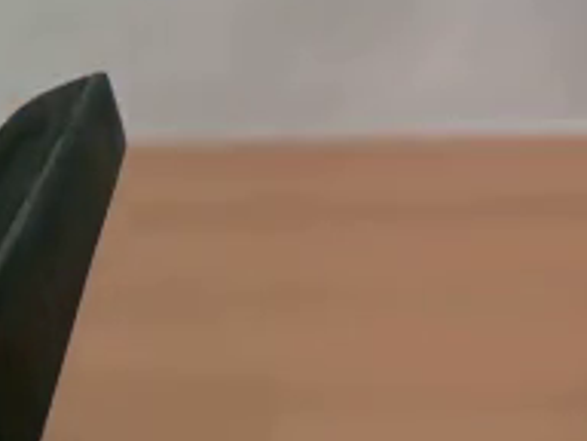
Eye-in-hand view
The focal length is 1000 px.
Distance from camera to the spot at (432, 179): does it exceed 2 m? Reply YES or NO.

NO

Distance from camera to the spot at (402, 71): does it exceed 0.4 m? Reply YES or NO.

YES

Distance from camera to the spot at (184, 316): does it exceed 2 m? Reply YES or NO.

NO

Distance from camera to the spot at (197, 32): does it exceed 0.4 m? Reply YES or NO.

YES

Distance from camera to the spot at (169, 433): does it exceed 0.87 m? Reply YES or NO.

NO

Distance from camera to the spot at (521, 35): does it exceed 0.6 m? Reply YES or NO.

YES

